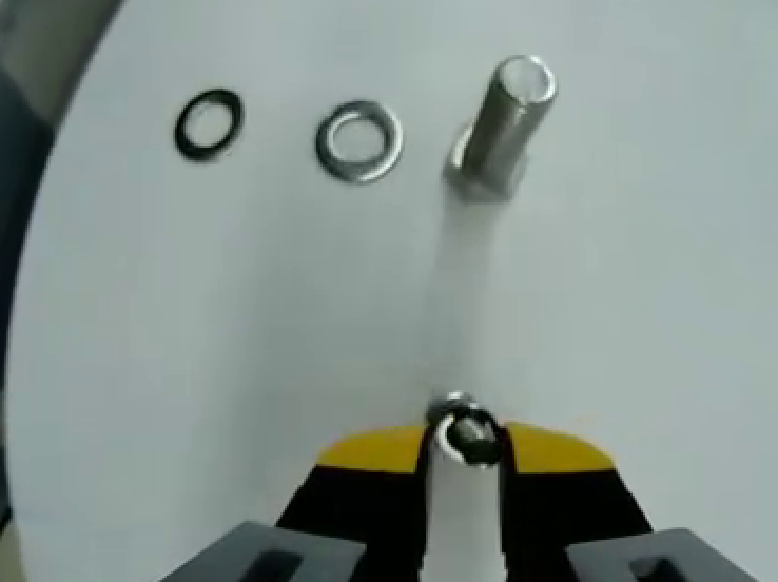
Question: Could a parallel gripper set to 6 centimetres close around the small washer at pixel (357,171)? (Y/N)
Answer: Y.

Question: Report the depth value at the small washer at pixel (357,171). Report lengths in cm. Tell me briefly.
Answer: It's about 16.9 centimetres away.

